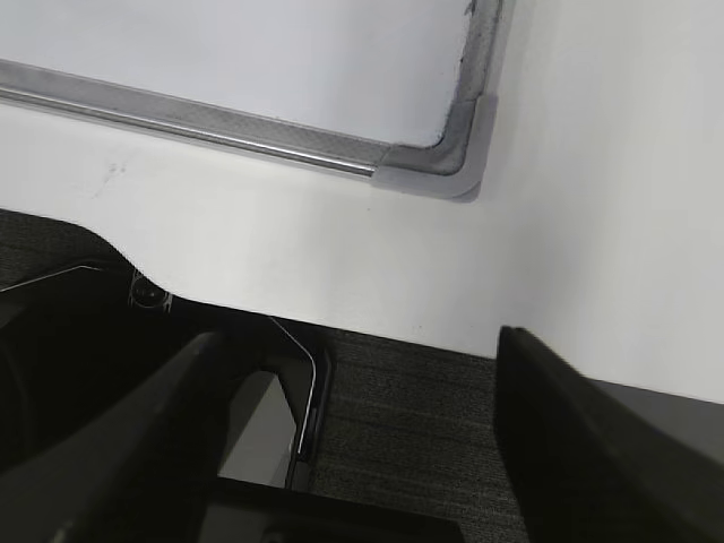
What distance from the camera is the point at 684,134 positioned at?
254 millimetres

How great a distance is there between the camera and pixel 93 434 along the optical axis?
0.262ft

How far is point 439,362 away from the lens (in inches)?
41.29

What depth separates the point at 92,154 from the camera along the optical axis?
0.830 feet

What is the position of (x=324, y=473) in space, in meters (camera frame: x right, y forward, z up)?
(-0.077, 1.058, -0.422)

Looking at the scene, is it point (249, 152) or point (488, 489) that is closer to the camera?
point (249, 152)

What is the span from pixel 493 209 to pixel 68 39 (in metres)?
0.20

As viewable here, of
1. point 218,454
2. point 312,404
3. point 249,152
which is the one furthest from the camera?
point 312,404

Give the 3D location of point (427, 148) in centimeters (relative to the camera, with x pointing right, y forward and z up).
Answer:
(2.8, 24.5, 4.5)

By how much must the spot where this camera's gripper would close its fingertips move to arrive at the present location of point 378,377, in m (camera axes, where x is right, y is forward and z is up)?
(0.027, 0.929, -0.214)

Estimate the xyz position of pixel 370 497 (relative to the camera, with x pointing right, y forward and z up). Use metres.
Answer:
(0.011, 1.061, -0.468)

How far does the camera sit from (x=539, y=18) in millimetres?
253

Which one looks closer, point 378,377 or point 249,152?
point 249,152

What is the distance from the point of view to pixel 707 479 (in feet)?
0.22

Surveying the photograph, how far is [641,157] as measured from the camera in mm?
254

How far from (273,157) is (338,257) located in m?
0.05

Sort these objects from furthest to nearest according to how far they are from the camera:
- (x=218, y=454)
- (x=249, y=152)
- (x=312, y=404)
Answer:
(x=312, y=404)
(x=249, y=152)
(x=218, y=454)

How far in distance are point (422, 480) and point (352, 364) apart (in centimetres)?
25.7

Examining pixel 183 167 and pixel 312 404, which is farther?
pixel 312 404

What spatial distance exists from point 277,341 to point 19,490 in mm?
938

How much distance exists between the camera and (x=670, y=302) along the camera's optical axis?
256 millimetres

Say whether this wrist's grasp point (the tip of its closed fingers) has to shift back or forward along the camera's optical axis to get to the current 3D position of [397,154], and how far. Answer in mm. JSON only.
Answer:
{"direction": "forward", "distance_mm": 121}

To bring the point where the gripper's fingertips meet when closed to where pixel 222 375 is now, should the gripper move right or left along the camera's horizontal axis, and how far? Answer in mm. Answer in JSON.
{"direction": "left", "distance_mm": 28}

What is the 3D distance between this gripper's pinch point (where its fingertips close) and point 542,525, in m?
0.05

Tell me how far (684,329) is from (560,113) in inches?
4.48

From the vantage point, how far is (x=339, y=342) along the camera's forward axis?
1046 millimetres

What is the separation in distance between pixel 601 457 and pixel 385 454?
1.04 m
